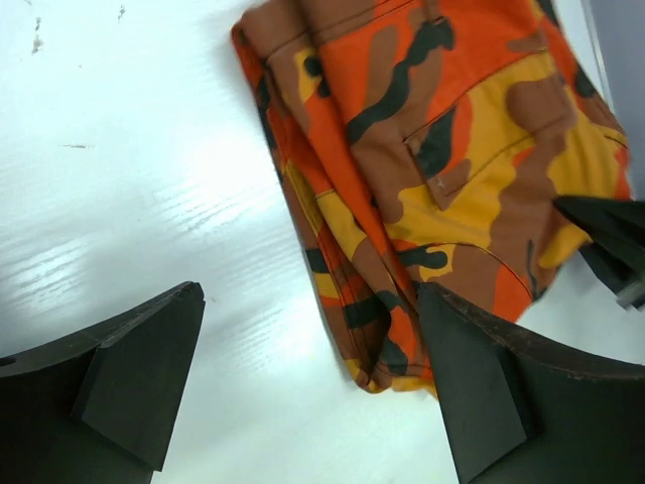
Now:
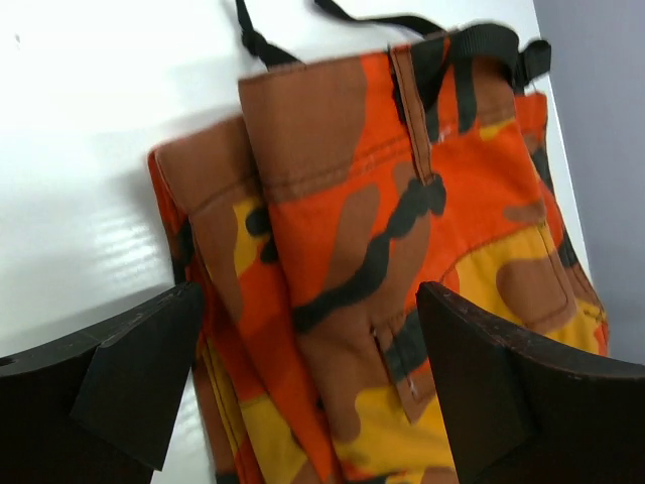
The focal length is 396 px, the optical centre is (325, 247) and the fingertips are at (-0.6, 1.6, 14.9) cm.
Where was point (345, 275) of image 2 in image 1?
[378, 95]
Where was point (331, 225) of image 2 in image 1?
[363, 56]
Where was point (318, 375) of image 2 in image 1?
[368, 173]
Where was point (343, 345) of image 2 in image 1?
[384, 151]
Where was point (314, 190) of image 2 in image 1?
[349, 30]
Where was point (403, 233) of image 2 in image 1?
[419, 62]
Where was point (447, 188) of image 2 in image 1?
[455, 27]
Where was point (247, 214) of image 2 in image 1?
[304, 59]
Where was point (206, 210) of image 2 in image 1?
[277, 53]
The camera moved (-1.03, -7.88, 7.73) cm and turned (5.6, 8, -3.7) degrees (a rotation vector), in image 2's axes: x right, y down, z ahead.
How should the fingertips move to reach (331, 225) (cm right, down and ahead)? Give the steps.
In image 1: (363, 56)
Lens distortion: small
With the camera's turn undone = (363, 56) rotated by (-5.6, -8, 3.7) degrees = (318, 104)
Shift in y = 104 − 225 = -121 px
Pixels from centre = 104 − 247 = -143 px
Depth = (focal length × move down − pixels from centre × move ahead) ÷ shift = (396 × (-7.88) − (-143) × 7.73) ÷ (-121) = (-3120.48 − (-1105.39)) ÷ (-121) = -2015.09 ÷ (-121) = 16.7 cm
Right of the camera = (x − centre x) × depth ÷ focal length = (331 − 325) × 16.7 ÷ 396 = 0.3 cm
Down from the camera = (y − centre y) × depth ÷ focal length = (225 − 247) × 16.7 ÷ 396 = -0.9 cm
From the fingertips = (right, down, depth) − fingertips = (0.3, -0.9, 16.7) − (-0.6, 1.6, 14.9) = (0.9, -2.5, 1.8) cm
If I closed now, would that point be between the fingertips? no
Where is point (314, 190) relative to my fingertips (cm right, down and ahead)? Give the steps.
In image 1: (349, 30)
Lens distortion: small
With the camera's turn undone = (349, 30) rotated by (-5.6, -8, 3.7) degrees = (306, 78)
Shift in y = 78 − 190 = -112 px
Pixels from centre = 78 − 247 = -169 px
Depth = (focal length × move down − pixels from centre × move ahead) ÷ shift = (396 × (-7.88) − (-169) × 7.73) ÷ (-112) = (-3120.48 − (-1306.37)) ÷ (-112) = -1814.11 ÷ (-112) = 16.2 cm
Right of the camera = (x − centre x) × depth ÷ focal length = (314 − 325) × 16.2 ÷ 396 = -0.4 cm
Down from the camera = (y − centre y) × depth ÷ focal length = (190 − 247) × 16.2 ÷ 396 = -2.3 cm
From the fingertips = (right, down, depth) − fingertips = (-0.4, -2.3, 16.2) − (-0.6, 1.6, 14.9) = (0.2, -3.9, 1.3) cm
If I closed now, would that point be between the fingertips? no
